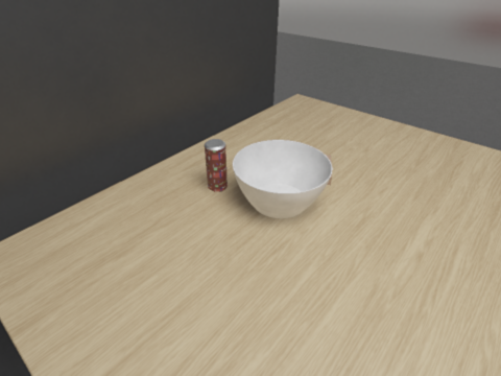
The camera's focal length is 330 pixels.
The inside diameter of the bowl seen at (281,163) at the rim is 226 millimeters.
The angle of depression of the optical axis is 37 deg.
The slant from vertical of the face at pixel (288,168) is 27 deg.
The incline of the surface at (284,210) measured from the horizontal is 64 deg.
